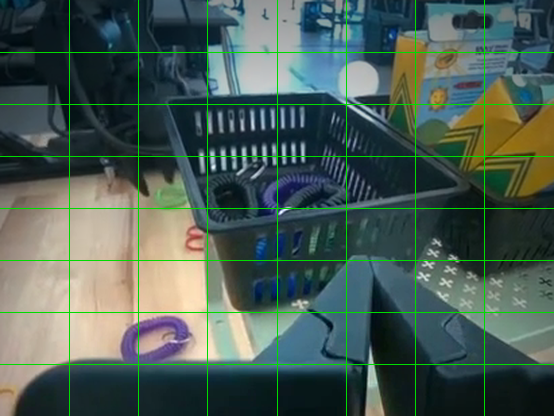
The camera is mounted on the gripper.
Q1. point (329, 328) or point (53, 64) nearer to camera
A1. Point (329, 328).

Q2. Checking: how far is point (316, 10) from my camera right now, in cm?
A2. 489.6 centimetres.

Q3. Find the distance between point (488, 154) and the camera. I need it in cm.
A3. 19.0 centimetres.

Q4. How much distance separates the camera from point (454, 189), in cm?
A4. 17.1 centimetres.

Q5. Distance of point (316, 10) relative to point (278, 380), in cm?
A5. 538.1 centimetres.

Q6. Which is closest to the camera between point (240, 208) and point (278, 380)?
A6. Point (278, 380).

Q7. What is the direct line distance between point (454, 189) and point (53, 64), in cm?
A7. 38.6 centimetres.

